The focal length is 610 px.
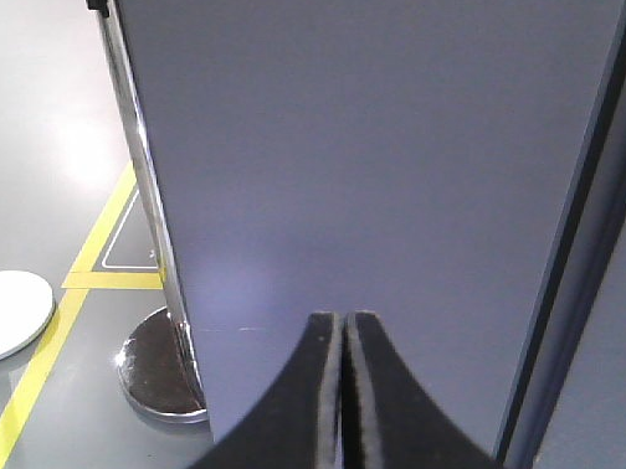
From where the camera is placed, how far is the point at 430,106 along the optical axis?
488 mm

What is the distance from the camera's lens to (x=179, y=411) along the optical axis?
4.041 ft

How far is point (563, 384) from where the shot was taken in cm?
70.9

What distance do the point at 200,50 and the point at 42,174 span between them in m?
1.649

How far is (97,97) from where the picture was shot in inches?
90.90

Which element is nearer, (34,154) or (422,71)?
(422,71)

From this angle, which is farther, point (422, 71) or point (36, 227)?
point (36, 227)

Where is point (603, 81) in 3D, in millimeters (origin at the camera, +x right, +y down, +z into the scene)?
(229, -122, 471)

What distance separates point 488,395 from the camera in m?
0.729

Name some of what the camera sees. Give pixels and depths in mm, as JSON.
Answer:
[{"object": "fridge", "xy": [370, 112], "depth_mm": 495}]

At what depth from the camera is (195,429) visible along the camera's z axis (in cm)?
123.8

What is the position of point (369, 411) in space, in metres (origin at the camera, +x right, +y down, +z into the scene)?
(0.007, 0.023, 0.082)

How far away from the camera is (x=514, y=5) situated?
431 mm

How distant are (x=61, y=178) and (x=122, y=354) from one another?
80.7 centimetres

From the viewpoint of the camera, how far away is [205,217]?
577mm

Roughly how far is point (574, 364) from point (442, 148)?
332 mm

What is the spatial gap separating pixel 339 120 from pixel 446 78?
93 mm

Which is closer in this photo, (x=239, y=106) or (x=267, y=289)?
(x=239, y=106)
